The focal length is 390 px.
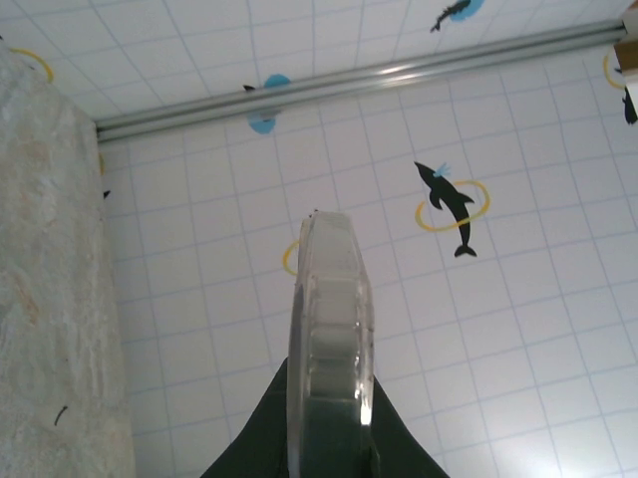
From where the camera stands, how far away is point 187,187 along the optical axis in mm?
678

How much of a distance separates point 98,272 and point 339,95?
48.4cm

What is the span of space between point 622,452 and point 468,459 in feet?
0.813

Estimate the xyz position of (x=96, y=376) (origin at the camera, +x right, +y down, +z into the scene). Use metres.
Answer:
(-0.279, 0.171, 0.486)

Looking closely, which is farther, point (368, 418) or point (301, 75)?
point (301, 75)

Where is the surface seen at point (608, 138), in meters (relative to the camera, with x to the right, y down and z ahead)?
(0.528, -0.185, 0.701)

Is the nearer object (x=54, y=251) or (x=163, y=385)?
(x=54, y=251)

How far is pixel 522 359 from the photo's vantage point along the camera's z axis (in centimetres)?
63.8

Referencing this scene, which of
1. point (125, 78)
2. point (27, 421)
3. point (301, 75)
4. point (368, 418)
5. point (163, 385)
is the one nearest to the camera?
point (368, 418)

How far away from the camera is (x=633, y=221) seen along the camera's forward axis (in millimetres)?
677

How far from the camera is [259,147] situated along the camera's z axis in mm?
691

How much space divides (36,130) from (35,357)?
0.881 feet

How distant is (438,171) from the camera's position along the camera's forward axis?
68.7cm

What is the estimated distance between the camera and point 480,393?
0.629 m

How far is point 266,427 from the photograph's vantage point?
62mm

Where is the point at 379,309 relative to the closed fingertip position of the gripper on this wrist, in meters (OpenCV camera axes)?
(0.100, 0.080, 0.553)

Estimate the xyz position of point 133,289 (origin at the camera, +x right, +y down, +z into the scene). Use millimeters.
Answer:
(-308, 80, 647)

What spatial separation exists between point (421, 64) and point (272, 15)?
294 millimetres

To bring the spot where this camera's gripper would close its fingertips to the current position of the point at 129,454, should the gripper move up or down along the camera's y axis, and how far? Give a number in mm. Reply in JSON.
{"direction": "down", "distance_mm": 256}

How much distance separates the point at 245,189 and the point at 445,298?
386 mm

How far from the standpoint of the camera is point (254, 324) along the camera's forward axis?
641 mm

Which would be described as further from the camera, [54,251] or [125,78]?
[125,78]

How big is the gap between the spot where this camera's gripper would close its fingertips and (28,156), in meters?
0.499

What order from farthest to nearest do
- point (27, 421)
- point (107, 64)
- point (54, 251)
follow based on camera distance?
point (107, 64)
point (54, 251)
point (27, 421)

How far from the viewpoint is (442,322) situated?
25.45 inches

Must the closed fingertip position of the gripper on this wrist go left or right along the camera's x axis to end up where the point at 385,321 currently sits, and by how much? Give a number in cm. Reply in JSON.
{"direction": "right", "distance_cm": 11.0}

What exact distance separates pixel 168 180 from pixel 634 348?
2.746 feet
